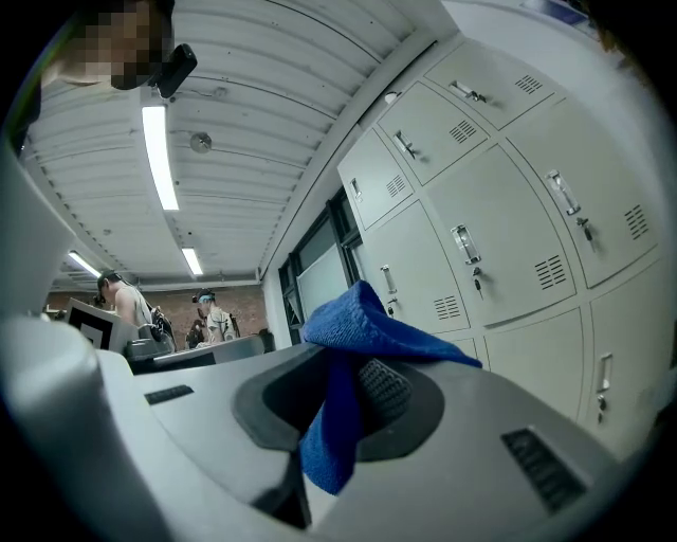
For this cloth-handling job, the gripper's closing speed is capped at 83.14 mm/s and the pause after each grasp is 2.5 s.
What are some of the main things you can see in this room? Lockers, a cloth, ceiling lights, people, windows
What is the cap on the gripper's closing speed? 83.14 mm/s
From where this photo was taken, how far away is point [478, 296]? 340mm
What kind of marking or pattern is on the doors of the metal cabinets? Each door has a group of short, dark, parallel vent slots.
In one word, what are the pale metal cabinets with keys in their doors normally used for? Storage
